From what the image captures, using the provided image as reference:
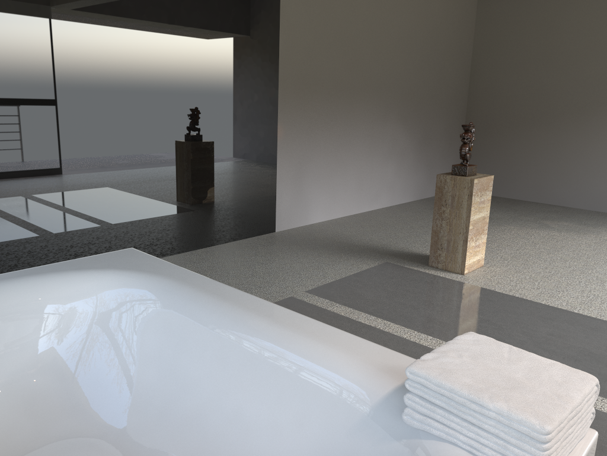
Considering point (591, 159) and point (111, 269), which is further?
point (591, 159)

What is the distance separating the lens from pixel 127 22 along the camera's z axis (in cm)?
344

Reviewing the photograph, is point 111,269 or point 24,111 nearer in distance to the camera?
point 111,269

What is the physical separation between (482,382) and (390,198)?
518 centimetres

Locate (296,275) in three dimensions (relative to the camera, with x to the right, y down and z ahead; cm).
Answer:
(-5, 37, 366)

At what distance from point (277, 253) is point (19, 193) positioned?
6.11 ft

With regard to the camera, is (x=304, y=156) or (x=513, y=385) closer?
(x=513, y=385)

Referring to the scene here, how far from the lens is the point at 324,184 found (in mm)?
5236

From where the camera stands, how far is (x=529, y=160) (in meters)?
6.76

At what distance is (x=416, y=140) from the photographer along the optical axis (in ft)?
21.0

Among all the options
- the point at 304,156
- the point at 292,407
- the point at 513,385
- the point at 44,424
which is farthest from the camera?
the point at 304,156

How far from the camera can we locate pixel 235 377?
5.42 ft

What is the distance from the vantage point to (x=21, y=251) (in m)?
3.19

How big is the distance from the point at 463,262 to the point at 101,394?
2665 millimetres

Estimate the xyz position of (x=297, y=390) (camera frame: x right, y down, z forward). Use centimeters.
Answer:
(-2, 48, 149)

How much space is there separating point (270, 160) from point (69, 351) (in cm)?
290

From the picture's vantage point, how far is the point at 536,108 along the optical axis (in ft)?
21.7

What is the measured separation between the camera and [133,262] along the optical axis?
2.22 metres

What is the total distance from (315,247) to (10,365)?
2.75 meters

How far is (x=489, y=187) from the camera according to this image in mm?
3837

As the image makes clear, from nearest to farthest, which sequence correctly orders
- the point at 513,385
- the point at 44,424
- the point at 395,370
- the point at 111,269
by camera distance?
1. the point at 513,385
2. the point at 395,370
3. the point at 44,424
4. the point at 111,269

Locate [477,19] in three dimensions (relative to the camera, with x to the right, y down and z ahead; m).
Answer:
(2.30, -2.68, 6.95)

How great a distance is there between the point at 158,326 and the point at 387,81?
449cm
